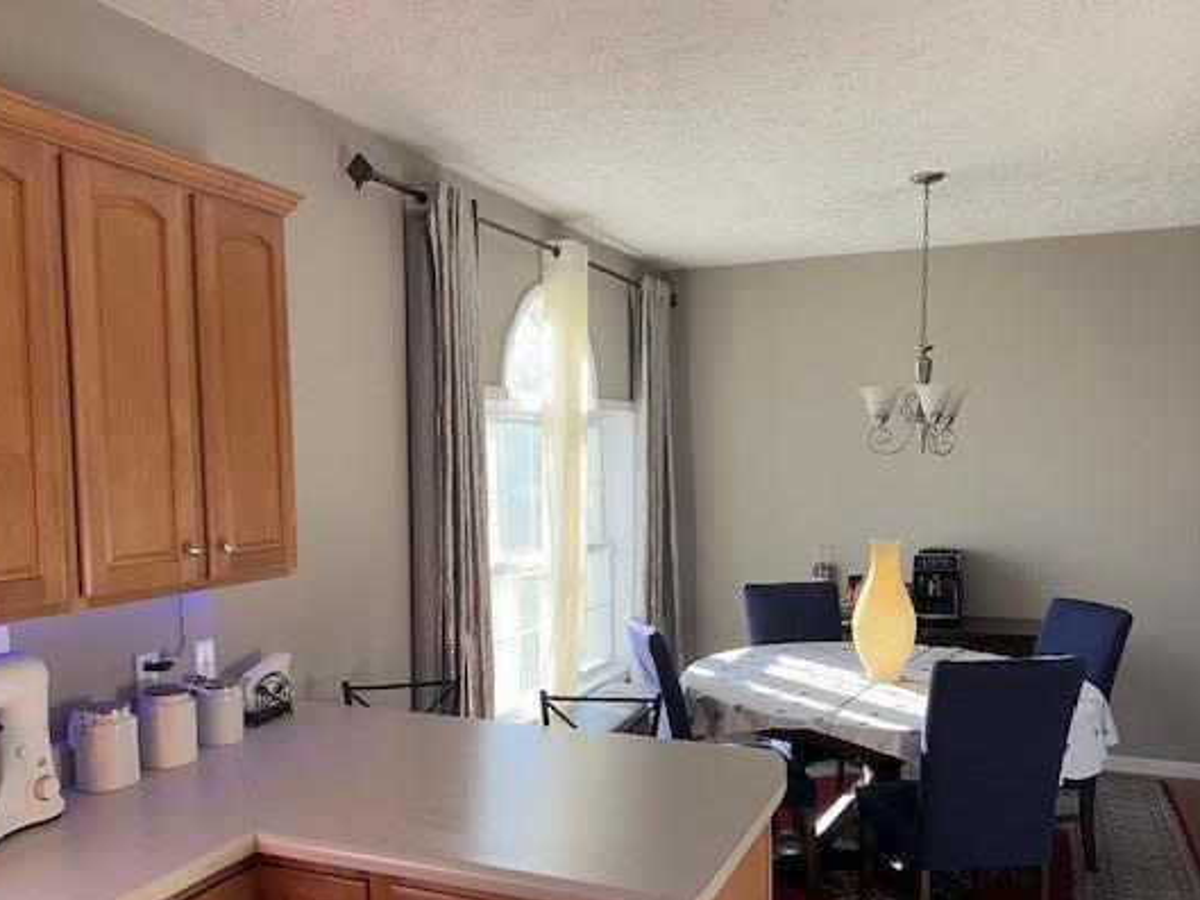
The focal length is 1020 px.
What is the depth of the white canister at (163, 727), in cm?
232.0
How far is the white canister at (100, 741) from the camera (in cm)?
215.2
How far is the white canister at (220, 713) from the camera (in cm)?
249.4
